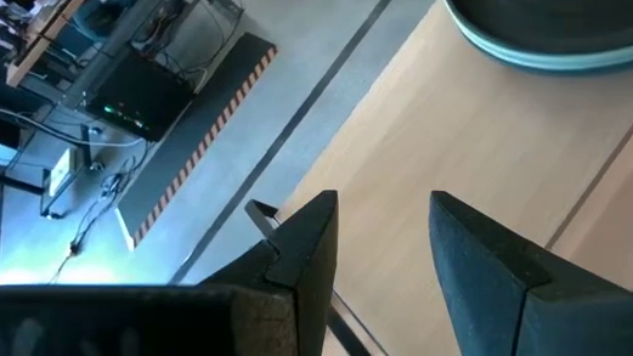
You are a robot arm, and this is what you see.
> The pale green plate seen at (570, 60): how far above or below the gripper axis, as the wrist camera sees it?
Up: 2.2 cm.
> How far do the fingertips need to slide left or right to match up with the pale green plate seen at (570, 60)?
Right: 11.6 cm.
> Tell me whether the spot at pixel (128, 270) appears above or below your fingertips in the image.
Below.
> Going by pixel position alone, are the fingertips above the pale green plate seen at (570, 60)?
No.
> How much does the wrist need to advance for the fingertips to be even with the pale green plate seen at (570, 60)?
About 13.2 cm.
